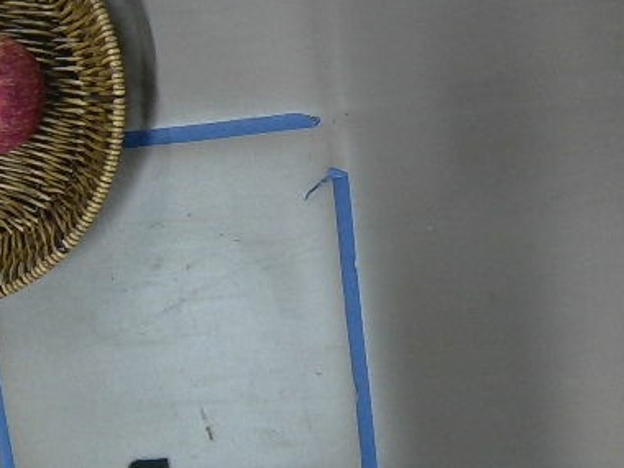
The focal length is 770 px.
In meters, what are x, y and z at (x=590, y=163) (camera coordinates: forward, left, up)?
(0.451, -0.165, 0.042)

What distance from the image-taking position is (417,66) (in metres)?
0.448

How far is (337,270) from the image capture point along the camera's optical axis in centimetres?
47.1

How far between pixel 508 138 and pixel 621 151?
67 millimetres

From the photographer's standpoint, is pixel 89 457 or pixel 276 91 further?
pixel 89 457

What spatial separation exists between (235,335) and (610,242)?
236 millimetres

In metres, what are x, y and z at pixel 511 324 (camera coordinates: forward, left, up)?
(0.470, -0.123, -0.056)

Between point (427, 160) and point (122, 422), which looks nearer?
point (427, 160)

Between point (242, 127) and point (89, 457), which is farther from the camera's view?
point (89, 457)

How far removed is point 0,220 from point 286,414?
0.212 meters

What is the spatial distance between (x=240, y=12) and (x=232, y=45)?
0.064ft

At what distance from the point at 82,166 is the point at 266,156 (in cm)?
10.8

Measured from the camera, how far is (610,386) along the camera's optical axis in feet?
1.550

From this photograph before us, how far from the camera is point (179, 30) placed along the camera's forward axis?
1.491 ft

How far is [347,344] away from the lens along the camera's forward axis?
0.478m

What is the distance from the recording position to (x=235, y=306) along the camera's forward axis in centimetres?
47.9

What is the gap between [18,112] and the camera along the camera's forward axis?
0.414 metres

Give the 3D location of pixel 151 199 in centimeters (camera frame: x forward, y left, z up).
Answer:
(47.1, 9.7, 2.1)

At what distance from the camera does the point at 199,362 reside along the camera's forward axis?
0.486 m

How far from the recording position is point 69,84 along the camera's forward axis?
459mm

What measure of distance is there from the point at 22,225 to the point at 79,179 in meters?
0.050
